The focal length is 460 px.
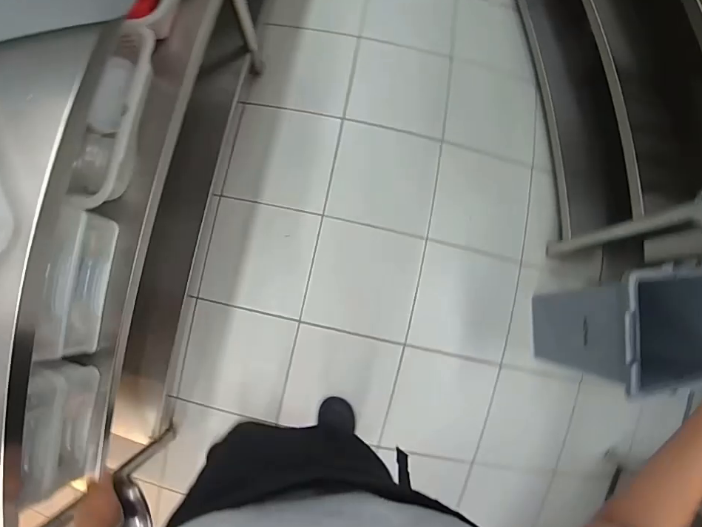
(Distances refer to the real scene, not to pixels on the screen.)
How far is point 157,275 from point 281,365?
0.423 m

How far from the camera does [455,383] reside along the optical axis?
4.131 ft

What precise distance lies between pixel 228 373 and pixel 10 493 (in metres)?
0.852

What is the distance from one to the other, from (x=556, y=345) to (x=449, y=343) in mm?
353

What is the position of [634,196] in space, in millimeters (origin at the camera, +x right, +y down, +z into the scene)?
(622, -150, 839)

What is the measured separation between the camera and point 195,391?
1223 millimetres

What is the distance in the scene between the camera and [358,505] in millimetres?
261

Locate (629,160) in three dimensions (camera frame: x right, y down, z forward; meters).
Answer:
(0.618, -0.227, 0.842)

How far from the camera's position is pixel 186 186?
3.646 ft

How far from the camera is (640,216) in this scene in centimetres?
82.1

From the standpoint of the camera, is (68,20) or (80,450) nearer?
(68,20)

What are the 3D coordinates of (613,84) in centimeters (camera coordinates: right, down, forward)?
(61.8, -40.8, 86.3)

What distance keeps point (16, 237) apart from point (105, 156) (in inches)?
12.77

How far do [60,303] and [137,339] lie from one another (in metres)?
0.521

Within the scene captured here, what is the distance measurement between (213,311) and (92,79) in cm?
89.2

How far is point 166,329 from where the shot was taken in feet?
3.562

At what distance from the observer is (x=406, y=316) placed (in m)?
1.271

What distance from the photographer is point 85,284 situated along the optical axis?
0.688 metres

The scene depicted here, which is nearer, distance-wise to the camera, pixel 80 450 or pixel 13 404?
pixel 13 404

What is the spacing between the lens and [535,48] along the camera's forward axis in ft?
4.064
